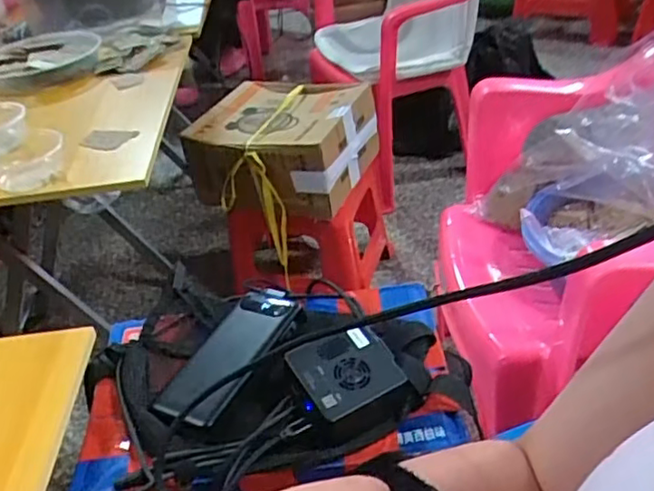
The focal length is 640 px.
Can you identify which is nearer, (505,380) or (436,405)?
(436,405)

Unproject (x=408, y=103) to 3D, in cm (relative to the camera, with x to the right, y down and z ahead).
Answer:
(22.1, -38.2, 171.8)

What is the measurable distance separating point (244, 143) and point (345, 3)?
3.748 ft

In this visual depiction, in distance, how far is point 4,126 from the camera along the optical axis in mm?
985

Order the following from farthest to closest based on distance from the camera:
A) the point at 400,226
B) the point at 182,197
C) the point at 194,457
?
1. the point at 182,197
2. the point at 400,226
3. the point at 194,457

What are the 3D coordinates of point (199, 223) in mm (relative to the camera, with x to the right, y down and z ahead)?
(-369, -64, 1852)

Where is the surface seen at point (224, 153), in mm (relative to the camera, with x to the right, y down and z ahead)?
(-206, -184, 1279)

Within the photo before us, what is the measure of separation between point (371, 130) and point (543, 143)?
0.400m

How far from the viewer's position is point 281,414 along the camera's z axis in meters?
0.536

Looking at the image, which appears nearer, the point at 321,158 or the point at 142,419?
the point at 142,419

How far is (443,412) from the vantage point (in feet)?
1.783

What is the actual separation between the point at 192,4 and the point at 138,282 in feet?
2.946

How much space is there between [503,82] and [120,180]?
2.080 feet

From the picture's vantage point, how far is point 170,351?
0.626 metres

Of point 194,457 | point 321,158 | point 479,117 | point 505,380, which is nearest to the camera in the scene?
point 194,457

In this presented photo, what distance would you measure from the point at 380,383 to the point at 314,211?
2.523 ft

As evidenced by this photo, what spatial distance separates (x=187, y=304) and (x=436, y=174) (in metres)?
1.389

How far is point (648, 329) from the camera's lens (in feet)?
0.953

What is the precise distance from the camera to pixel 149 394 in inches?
22.76

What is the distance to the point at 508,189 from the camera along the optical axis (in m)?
1.032

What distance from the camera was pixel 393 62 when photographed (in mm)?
1601

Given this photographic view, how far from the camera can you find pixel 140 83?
1.234m
